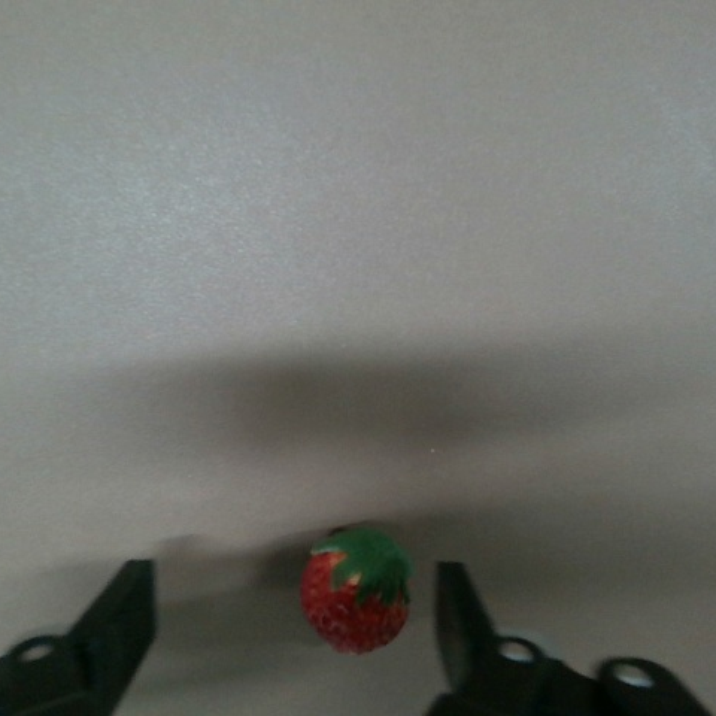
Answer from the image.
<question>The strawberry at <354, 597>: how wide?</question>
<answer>~28 mm</answer>
